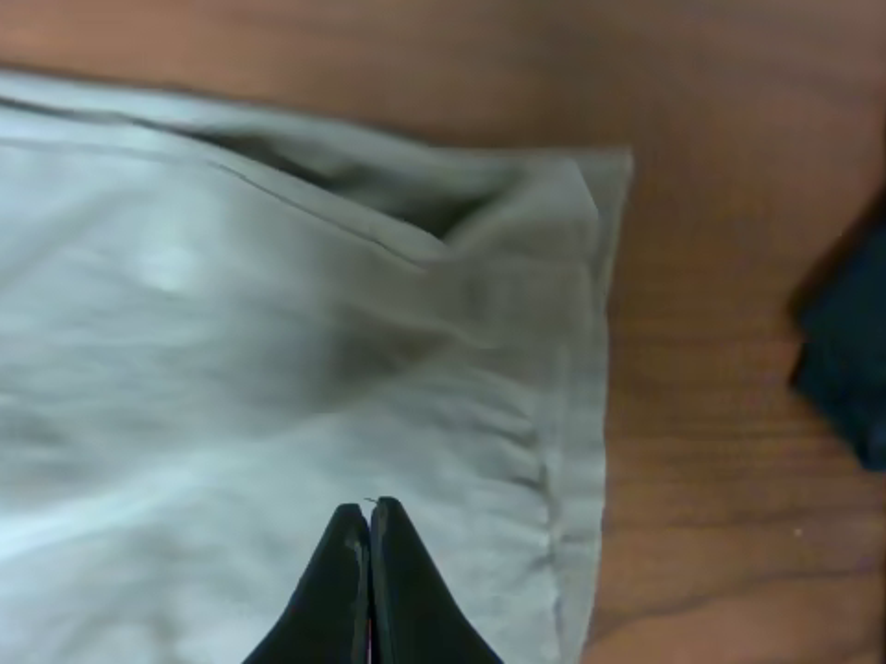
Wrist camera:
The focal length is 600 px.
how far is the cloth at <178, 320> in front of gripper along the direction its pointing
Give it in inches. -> Approx. 2.9 inches.
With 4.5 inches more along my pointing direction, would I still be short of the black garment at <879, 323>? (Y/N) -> N.
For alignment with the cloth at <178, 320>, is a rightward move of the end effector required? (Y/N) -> N.
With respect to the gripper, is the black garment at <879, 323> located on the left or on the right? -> Right.
